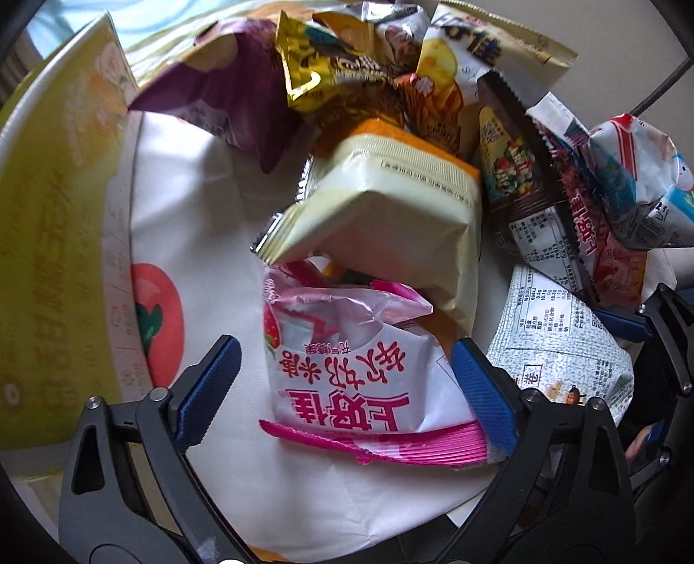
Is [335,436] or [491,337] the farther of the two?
[491,337]

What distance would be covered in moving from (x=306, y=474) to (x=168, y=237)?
145mm

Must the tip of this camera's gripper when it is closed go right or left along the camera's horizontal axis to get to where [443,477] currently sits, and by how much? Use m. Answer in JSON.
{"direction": "right", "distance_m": 0.049}

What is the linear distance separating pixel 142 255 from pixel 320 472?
151 mm

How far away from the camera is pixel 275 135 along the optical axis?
13.4 centimetres

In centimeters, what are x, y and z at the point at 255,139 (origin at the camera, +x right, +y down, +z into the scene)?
(-5.1, -7.2, 13.0)

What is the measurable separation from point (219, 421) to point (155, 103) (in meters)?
0.176

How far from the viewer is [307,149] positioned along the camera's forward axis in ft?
0.493

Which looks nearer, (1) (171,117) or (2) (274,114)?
(2) (274,114)

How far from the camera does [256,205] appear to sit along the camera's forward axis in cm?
13.7

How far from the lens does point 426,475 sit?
0.324ft

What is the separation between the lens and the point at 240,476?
0.314 ft

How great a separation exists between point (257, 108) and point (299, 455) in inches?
7.09

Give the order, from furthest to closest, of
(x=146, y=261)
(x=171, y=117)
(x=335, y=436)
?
1. (x=171, y=117)
2. (x=146, y=261)
3. (x=335, y=436)

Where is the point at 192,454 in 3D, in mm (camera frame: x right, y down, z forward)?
(-81, 96, 96)

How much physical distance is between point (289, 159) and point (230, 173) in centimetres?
3.7

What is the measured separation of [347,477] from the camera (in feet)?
0.329

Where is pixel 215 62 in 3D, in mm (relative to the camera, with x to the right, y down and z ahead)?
(-68, -107, 93)

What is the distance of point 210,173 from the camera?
14.1cm

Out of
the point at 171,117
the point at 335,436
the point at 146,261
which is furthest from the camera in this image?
the point at 171,117

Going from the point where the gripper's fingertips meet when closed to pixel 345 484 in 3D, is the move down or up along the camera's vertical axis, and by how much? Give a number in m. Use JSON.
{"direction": "down", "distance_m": 0.070}

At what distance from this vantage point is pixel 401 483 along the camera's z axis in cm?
9.7

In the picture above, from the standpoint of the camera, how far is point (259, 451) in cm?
10.3

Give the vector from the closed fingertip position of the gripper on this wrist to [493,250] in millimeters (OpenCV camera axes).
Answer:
(86, -45, 9)

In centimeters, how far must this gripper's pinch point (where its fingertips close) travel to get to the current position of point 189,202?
11.8

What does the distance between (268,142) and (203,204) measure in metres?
0.051

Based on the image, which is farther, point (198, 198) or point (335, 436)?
point (198, 198)
